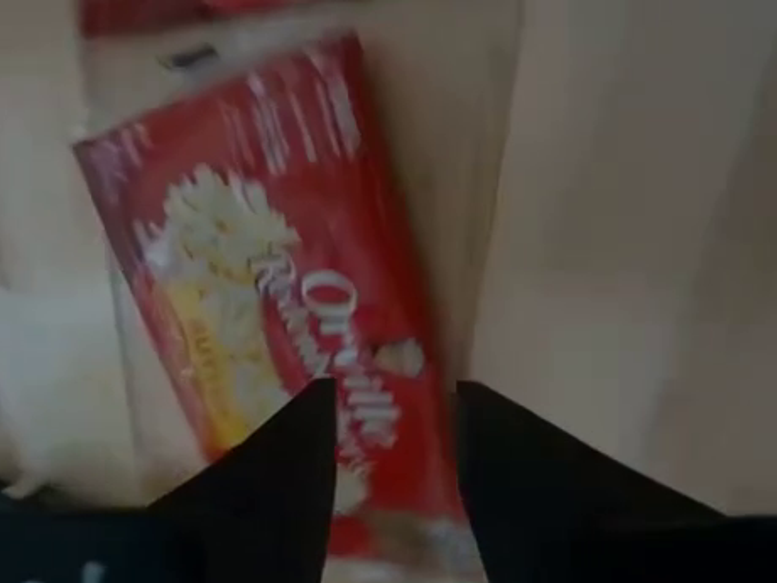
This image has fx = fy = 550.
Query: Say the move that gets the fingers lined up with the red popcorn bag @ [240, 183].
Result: 41 mm left; 37 mm up.
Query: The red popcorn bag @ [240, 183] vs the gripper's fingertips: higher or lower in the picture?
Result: Higher.
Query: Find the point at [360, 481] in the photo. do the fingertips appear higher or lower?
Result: Higher.
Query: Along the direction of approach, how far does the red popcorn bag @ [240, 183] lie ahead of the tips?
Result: 56 mm.
